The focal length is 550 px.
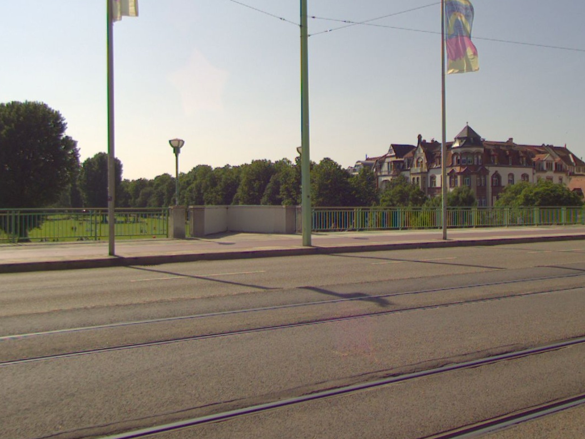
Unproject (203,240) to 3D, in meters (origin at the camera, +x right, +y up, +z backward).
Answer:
(-2.82, -0.62, -17.53)

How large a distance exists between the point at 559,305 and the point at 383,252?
28.0 feet

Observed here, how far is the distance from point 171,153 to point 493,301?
14.7 metres

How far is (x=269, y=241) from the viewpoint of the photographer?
17045 millimetres

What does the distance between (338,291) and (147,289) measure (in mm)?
3217

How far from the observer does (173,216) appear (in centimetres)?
1976

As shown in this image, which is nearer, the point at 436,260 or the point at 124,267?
the point at 124,267

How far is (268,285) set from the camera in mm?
8559

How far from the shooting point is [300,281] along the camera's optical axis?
987cm

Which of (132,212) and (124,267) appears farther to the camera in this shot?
(132,212)

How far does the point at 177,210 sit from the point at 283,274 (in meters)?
9.97

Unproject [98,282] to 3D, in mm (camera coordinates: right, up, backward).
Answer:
(-3508, -1083, -9986)

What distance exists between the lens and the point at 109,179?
47.0 feet

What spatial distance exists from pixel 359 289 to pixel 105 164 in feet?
28.4

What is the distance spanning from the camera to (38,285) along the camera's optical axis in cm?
958

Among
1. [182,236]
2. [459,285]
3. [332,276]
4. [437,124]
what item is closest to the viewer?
[459,285]

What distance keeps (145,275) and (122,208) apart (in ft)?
28.5

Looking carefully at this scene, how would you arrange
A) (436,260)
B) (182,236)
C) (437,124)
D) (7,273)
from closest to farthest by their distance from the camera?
(7,273) → (436,260) → (182,236) → (437,124)

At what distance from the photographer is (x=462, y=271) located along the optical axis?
10145 mm

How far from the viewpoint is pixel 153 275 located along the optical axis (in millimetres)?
11023

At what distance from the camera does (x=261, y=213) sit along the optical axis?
22.4 metres

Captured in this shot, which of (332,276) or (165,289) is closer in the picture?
(165,289)

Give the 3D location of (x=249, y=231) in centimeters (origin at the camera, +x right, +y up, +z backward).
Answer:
(-162, -43, -2075)
